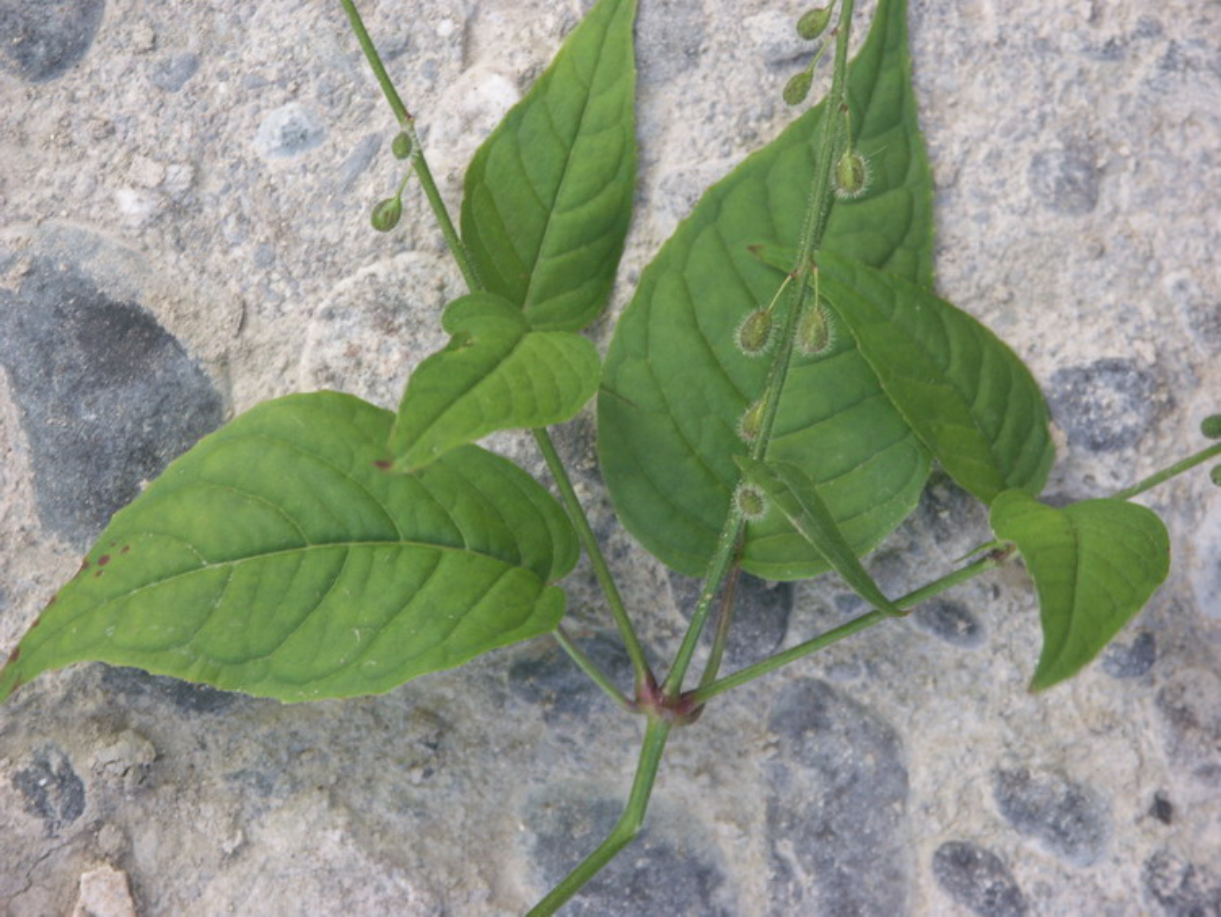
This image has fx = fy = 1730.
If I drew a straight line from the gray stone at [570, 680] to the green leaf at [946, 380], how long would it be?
From the gray stone at [570, 680] to the green leaf at [946, 380] it is 0.043 metres.
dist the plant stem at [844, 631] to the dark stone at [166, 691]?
The plant stem at [844, 631] and the dark stone at [166, 691] are 0.060 metres apart.
